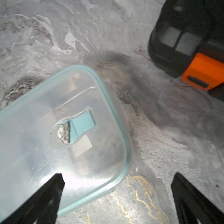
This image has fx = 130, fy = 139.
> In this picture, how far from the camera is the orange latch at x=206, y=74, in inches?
4.9 inches
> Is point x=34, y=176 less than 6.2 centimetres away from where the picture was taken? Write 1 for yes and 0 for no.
0
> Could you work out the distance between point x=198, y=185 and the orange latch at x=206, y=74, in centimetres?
13.8 centimetres
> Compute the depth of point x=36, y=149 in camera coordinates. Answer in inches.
5.9 inches
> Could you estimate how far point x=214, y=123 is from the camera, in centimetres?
16.8 centimetres
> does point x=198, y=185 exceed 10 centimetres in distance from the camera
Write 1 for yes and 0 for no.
1
